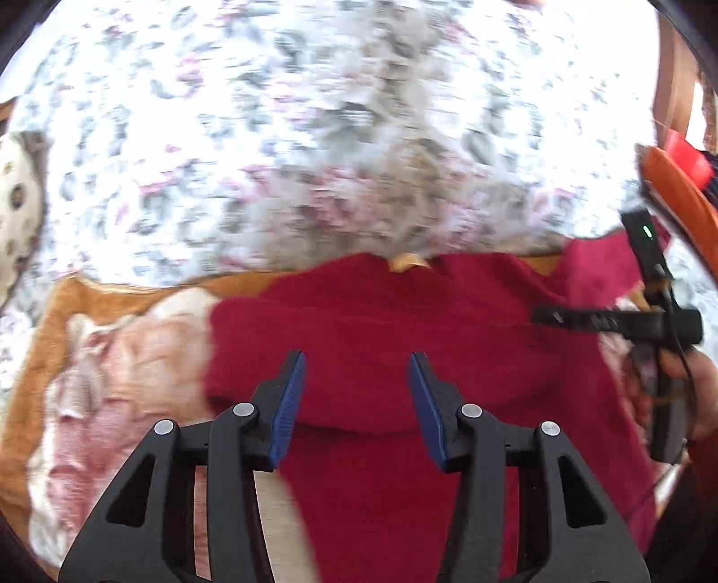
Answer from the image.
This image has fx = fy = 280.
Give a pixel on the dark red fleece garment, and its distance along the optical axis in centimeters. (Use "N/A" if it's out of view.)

x=404, y=323, 28cm

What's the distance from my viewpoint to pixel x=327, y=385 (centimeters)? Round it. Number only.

21

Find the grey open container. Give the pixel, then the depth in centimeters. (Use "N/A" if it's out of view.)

N/A

